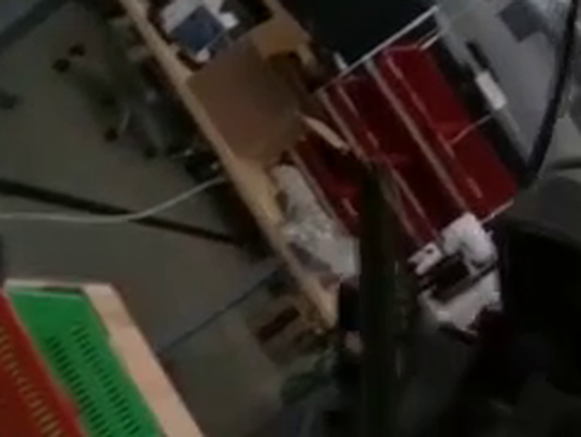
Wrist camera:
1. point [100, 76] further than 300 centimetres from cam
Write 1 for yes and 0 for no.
1
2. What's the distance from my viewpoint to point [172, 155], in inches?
169.5 inches.
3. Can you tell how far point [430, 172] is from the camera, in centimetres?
447.0 centimetres.
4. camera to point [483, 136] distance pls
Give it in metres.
4.486 metres.
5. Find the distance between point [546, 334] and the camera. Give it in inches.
11.2 inches.
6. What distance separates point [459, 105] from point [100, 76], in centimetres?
194.6 centimetres.
